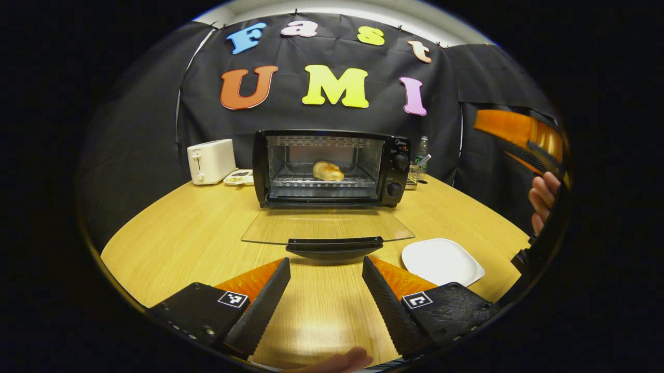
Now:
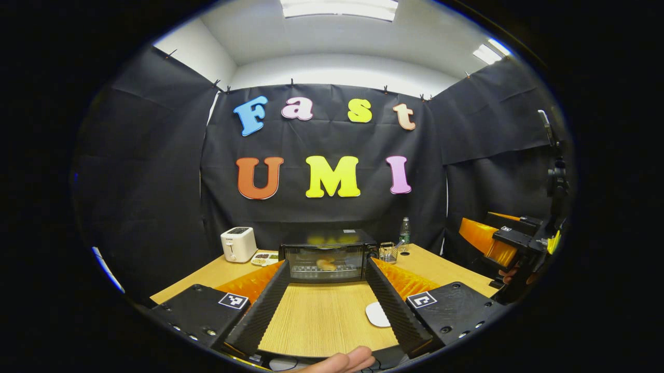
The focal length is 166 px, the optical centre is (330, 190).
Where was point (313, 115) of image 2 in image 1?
[317, 33]
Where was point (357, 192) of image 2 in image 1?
[364, 104]
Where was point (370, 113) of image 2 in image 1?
[382, 39]
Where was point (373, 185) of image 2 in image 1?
[383, 100]
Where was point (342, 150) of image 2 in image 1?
[349, 63]
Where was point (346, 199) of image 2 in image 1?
[351, 110]
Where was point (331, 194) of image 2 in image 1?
[333, 101]
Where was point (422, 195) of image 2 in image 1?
[436, 125]
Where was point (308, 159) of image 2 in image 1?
[308, 67]
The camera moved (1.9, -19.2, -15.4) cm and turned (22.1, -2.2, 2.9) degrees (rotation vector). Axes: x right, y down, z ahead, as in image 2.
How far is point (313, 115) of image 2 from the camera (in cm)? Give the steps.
In image 1: (317, 33)
Lens distortion: too large to triangulate
Estimated depth ~ 100.5 cm
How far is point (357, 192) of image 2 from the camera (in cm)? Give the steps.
In image 1: (364, 104)
Lens distortion: too large to triangulate
Estimated depth ~ 97.6 cm
